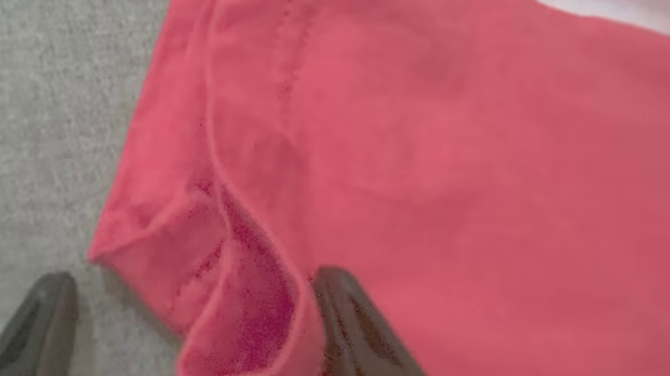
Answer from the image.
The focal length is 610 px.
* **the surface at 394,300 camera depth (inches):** 4.1
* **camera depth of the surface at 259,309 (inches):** 3.5
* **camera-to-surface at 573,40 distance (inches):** 5.7
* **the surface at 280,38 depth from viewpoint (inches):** 4.3
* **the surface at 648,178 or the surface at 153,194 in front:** surface at 153,194
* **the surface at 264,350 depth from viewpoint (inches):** 3.5
